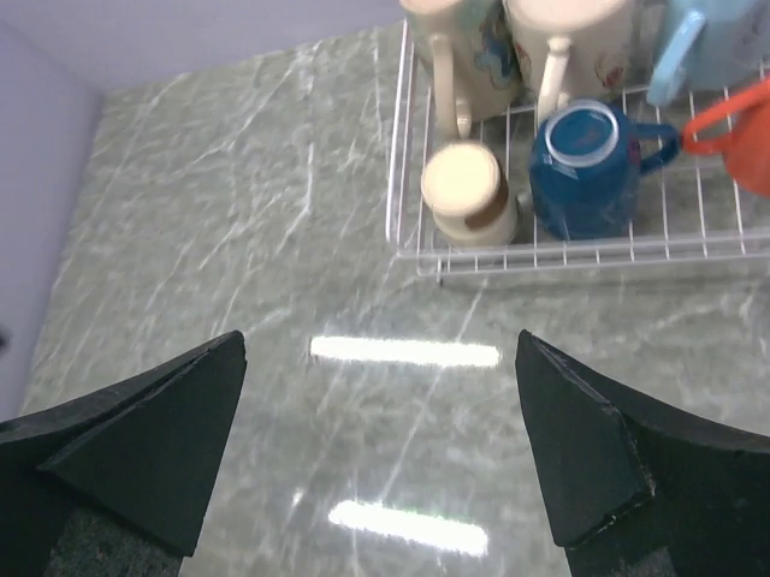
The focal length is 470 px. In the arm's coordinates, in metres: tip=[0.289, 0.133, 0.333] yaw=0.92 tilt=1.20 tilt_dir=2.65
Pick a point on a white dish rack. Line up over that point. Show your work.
White dish rack: pixel (696, 215)
Where the gripper would land: (531, 399)
Offset right in the picture ≈ 0.157 m
Offset up in the picture ≈ 0.157 m
Picture right, in the arm's axes = (cos(yaw), sin(yaw)) = (cos(0.92), sin(0.92)) = (0.606, 0.796)
Picture up, in the arm's axes = (-sin(yaw), cos(yaw)) = (-0.796, 0.606)
Move = offset right × picture right + offset up × picture up = 0.157 × (0.606, 0.796) + 0.157 × (-0.796, 0.606) = (-0.030, 0.220) m
New position = tip + move = (0.289, 0.133) + (-0.030, 0.220) = (0.259, 0.353) m
Length of the move = √((-0.030)² + 0.220²) = 0.222 m
Lined up already (within 0.02 m)? 0.222 ≥ 0.02, so no
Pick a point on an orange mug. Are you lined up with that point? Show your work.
Orange mug: pixel (744, 147)
Where the gripper would land: (531, 399)
Offset right in the picture ≈ 0.175 m
Offset up in the picture ≈ 0.166 m
Picture right, in the arm's axes = (cos(yaw), sin(yaw)) = (cos(0.92), sin(0.92)) = (0.606, 0.796)
Picture up, in the arm's axes = (-sin(yaw), cos(yaw)) = (-0.796, 0.606)
Move = offset right × picture right + offset up × picture up = 0.175 × (0.606, 0.796) + 0.166 × (-0.796, 0.606) = (-0.026, 0.240) m
New position = tip + move = (0.289, 0.133) + (-0.026, 0.240) = (0.263, 0.373) m
Length of the move = √((-0.026)² + 0.240²) = 0.241 m
Lined up (within 0.02 m)? 0.241 ≥ 0.02, so no
